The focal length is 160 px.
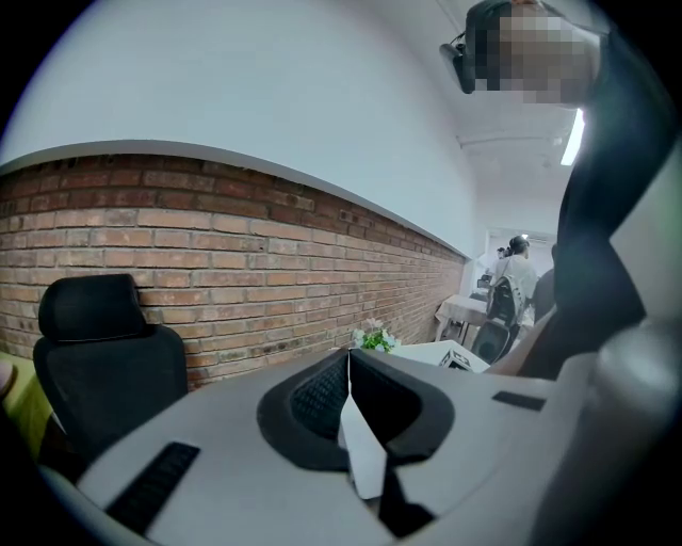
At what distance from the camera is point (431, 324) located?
6.352 feet

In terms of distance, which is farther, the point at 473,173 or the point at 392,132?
the point at 473,173

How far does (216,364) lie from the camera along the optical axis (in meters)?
0.46

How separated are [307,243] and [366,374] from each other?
23.62 inches

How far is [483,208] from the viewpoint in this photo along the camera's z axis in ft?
8.40

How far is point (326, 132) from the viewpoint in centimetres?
44.0

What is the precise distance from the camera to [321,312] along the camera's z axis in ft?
2.43

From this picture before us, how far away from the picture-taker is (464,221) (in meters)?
1.79

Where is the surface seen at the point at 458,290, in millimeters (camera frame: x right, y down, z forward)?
(2299, 368, 2819)

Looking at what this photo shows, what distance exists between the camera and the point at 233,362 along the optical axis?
0.50m

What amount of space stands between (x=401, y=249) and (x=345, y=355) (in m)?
1.10

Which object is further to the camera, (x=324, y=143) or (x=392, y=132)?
(x=392, y=132)

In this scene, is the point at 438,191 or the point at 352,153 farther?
the point at 438,191

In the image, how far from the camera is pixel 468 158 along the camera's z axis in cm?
187.0

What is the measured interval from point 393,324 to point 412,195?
0.94m

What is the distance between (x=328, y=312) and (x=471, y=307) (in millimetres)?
1900

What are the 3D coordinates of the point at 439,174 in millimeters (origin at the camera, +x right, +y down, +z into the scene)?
(775, -794, 1075)
